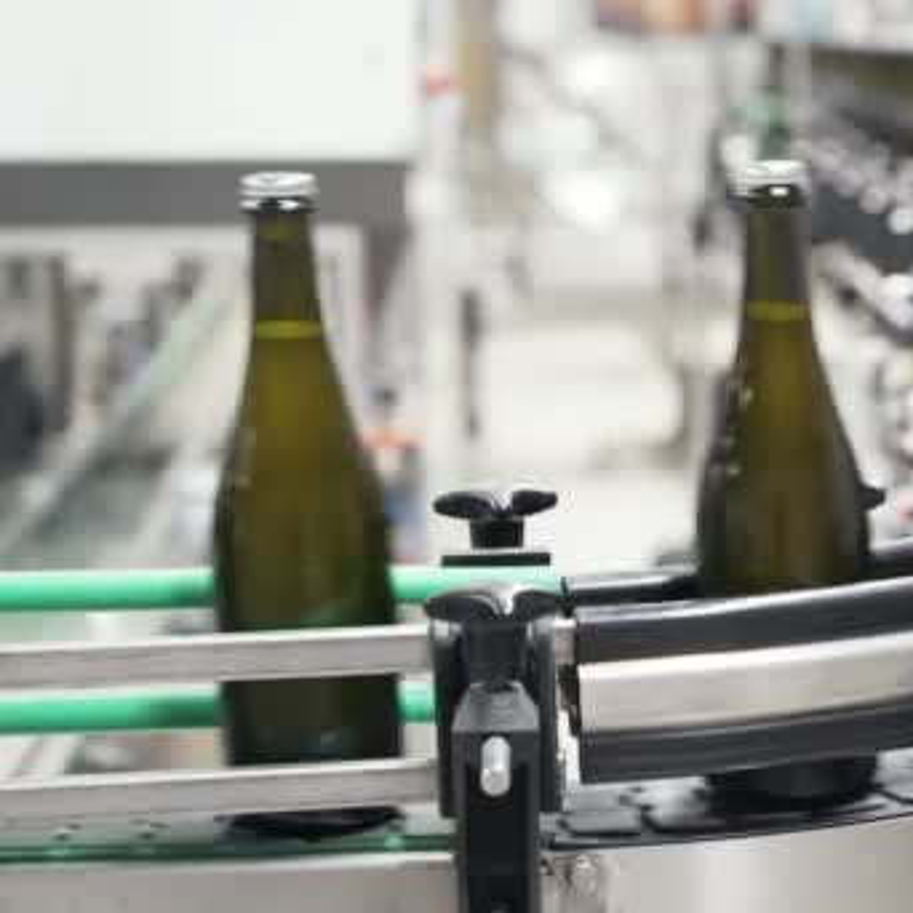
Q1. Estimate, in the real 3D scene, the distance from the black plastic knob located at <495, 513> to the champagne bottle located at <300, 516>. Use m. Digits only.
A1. 0.12

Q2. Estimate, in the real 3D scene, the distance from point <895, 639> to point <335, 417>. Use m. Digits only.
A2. 0.35

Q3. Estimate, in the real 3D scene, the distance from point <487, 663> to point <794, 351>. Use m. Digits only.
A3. 0.31

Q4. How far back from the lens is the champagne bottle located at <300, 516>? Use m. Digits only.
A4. 1.71

